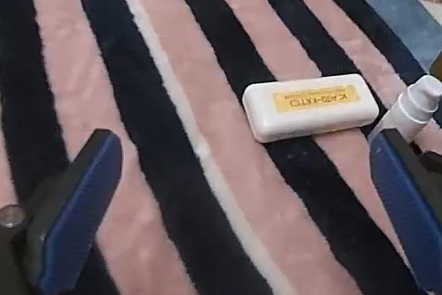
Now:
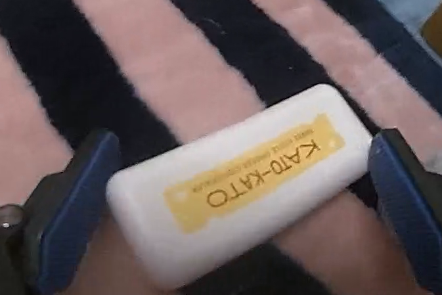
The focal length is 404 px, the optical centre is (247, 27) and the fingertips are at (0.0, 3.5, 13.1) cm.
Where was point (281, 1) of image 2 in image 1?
[344, 35]
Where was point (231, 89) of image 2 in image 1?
[310, 69]
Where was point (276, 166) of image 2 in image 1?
[324, 98]
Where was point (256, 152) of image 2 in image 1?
[315, 90]
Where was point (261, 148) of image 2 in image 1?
[318, 89]
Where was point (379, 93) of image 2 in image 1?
[391, 93]
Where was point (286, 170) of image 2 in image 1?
[328, 101]
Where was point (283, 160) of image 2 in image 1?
[328, 97]
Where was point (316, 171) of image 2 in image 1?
[343, 106]
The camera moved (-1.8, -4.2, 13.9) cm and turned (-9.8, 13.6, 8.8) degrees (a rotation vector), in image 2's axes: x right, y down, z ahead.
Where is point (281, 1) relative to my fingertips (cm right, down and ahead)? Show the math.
Same point in image 1: (344, 35)
Lens distortion: small
With the camera's turn undone = (344, 35) rotated by (9.8, -13.6, -8.8) degrees = (242, -41)
Shift in y = -41 - 1 = -42 px
Pixels from centre = -41 - 27 = -68 px
Depth = (focal length * move down - pixels from centre * move ahead) / shift = (404 * (-4.2) - (-68) * 13.9) / (-42) = (-1696.8 - (-945.2)) / (-42) = -751.6 / (-42) = 17.9 cm
Right of the camera = (x - centre x) * depth / focal length = (281 - 247) * 17.9 / 404 = 1.5 cm
Down from the camera = (y - centre y) * depth / focal length = (1 - 27) * 17.9 / 404 = -1.2 cm
Offset = (right, down, depth) - fingertips = (1.5, -1.2, 17.9) - (0.0, 3.5, 13.1) = (1.5, -4.7, 4.8) cm
Between the fingers? no
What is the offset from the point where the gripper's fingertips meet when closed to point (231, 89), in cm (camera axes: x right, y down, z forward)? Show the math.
Same point in image 1: (310, 69)
Lens distortion: small
With the camera's turn undone = (310, 69) rotated by (9.8, -13.6, -8.8) degrees = (214, -3)
Shift in y = -3 - 89 = -92 px
Pixels from centre = -3 - 27 = -30 px
Depth = (focal length * move down - pixels from centre * move ahead) / shift = (404 * (-4.2) - (-30) * 13.9) / (-92) = (-1696.8 - (-417)) / (-92) = -1279.8 / (-92) = 13.9 cm
Right of the camera = (x - centre x) * depth / focal length = (231 - 247) * 13.9 / 404 = -0.6 cm
Down from the camera = (y - centre y) * depth / focal length = (89 - 27) * 13.9 / 404 = 2.1 cm
Offset = (right, down, depth) - fingertips = (-0.6, 2.1, 13.9) - (0.0, 3.5, 13.1) = (-0.6, -1.4, 0.8) cm
Between the fingers? maybe
